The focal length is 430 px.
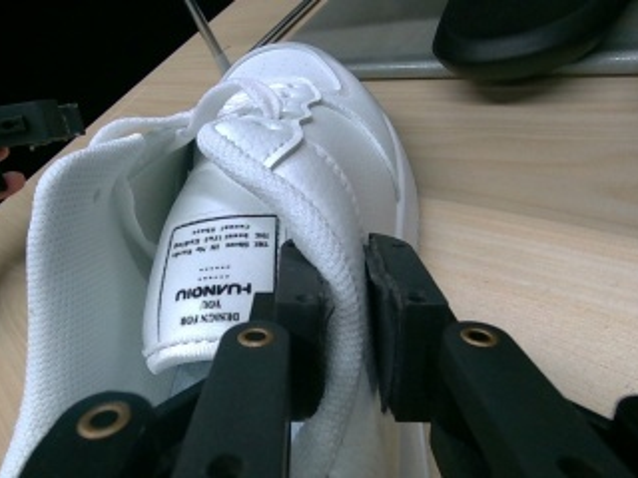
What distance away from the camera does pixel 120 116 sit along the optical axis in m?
0.470

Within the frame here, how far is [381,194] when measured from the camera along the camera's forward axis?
0.542 ft

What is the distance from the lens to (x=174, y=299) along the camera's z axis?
9.8 centimetres

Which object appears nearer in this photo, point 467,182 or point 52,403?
point 52,403

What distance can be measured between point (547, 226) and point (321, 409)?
0.442 feet

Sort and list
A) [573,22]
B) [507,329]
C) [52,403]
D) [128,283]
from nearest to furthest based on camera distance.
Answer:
[52,403], [128,283], [507,329], [573,22]

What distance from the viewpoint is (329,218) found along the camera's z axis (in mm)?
101

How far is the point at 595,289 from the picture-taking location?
0.152 m

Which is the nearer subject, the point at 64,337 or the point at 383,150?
the point at 64,337

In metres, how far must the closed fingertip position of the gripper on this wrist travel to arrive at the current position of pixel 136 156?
0.063

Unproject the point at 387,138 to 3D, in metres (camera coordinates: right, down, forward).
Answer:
(0.028, -0.041, 0.177)

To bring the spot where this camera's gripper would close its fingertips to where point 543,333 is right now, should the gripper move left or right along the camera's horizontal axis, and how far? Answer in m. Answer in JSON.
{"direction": "right", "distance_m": 0.071}

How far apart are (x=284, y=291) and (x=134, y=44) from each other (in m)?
1.243

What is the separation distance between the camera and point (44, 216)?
88mm

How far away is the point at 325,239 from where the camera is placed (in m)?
0.092

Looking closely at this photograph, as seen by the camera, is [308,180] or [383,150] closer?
[308,180]

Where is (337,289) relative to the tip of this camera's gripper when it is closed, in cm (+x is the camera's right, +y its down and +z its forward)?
(-0.1, 0.4, -2.3)

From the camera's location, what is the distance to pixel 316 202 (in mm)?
106

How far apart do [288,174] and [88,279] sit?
0.054 metres

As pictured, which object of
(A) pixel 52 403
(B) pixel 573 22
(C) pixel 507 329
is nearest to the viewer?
(A) pixel 52 403

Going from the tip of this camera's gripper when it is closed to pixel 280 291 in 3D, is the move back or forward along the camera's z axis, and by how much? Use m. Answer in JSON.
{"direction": "back", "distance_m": 0.033}

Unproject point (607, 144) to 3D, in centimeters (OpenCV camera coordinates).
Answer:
(12.4, -4.1, 19.0)

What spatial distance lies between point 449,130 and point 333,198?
0.147m

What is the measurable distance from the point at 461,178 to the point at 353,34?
0.667 ft

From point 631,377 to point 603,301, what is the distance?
0.027 metres

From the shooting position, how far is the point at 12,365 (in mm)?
249

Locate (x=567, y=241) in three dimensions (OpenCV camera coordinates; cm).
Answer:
(9.4, 0.1, 16.7)
